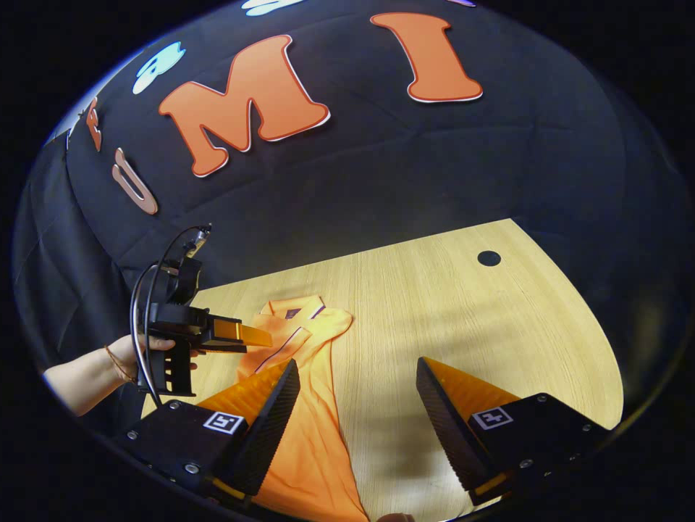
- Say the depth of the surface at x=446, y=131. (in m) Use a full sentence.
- The range from the camera to the surface at x=446, y=131 is 0.359 metres.
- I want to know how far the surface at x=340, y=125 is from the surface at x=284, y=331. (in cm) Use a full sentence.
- The distance of the surface at x=340, y=125 from the surface at x=284, y=331 is about 48.2 centimetres.
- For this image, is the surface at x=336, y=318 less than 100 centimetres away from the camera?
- yes
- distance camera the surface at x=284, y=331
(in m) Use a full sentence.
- In camera coordinates, the surface at x=284, y=331 has a depth of 0.458 metres.
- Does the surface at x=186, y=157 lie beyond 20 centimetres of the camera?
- yes
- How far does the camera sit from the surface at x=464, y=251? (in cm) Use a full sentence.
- From the viewpoint of this photo, the surface at x=464, y=251 is 48.3 centimetres away.
